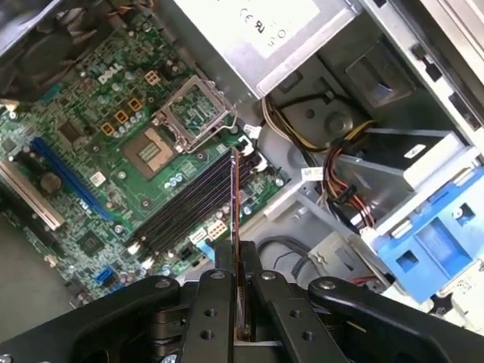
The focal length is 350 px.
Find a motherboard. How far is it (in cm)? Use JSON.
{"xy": [109, 171], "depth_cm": 35.2}
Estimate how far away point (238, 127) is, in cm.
35.0
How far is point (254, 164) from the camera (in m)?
0.337
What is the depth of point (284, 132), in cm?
35.2
